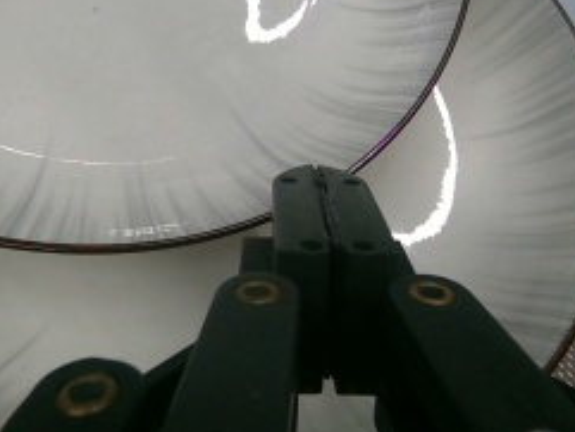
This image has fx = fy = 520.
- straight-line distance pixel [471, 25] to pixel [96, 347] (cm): 12
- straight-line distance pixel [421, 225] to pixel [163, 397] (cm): 9
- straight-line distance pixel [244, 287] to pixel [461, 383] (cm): 3
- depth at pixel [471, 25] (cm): 14
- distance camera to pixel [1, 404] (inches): 4
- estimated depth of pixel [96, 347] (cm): 10
